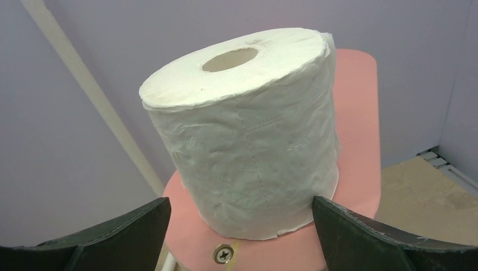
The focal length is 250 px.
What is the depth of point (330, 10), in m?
0.430
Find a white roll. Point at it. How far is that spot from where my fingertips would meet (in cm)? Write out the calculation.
Where the fingertips would meet: pixel (239, 199), depth ≈ 14.6 cm
White roll: pixel (238, 101), depth ≈ 9.6 cm
Ahead = object depth - fingertip depth = 9.6 - 14.6 = -5.0 cm
Right of the fingertips ≈ 0.0 cm
Down from the fingertips ≈ -5.1 cm
Distance = √(ahead² + right² + down²) = √((-5.0)² + 0.0² + (-5.1)²) = 7.1 cm
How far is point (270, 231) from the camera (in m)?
0.148
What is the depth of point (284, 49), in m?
0.123
